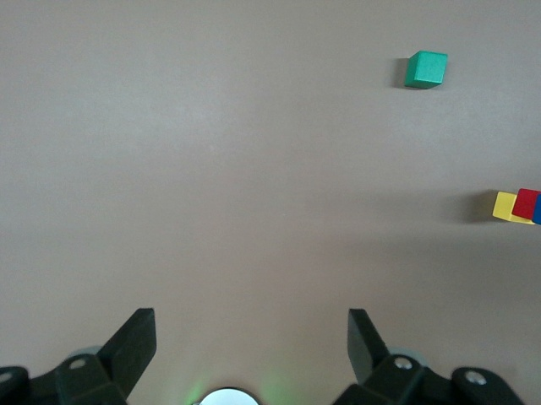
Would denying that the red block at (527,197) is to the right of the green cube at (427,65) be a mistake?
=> yes
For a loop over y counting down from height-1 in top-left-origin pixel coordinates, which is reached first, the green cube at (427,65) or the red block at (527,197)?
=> the red block
